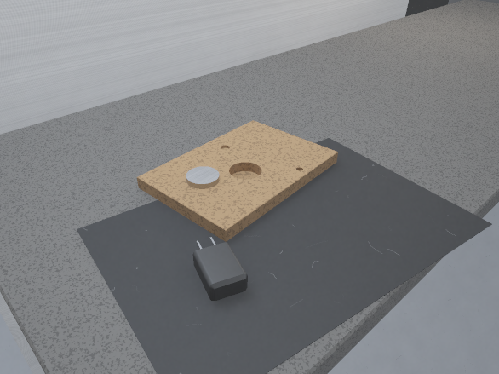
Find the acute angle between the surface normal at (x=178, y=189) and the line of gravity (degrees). Roughly 0 degrees
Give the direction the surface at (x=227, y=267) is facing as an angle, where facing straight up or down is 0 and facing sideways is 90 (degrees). Roughly 0 degrees
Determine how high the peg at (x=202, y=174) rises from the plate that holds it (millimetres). Roughly 6 mm
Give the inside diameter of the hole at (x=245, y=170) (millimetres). Roughly 36 mm
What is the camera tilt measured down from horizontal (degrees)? Roughly 34 degrees
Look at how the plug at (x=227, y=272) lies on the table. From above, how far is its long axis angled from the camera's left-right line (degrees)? Roughly 65 degrees
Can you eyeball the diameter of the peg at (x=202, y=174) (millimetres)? Roughly 35 mm
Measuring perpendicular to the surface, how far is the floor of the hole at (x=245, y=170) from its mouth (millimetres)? Roughly 12 mm
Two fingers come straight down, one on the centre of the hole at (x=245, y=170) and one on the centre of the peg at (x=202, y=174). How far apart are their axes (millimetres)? Roughly 50 mm
